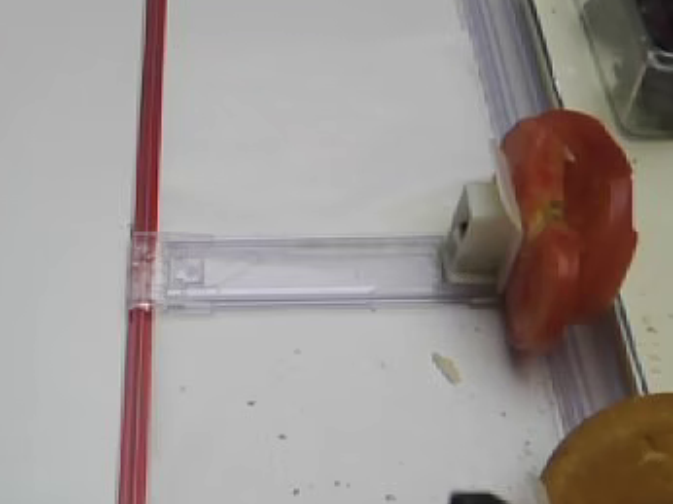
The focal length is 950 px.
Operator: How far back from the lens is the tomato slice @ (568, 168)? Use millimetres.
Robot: Its depth is about 357 mm.
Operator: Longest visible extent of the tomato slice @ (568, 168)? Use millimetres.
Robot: It measures roughly 83 mm.
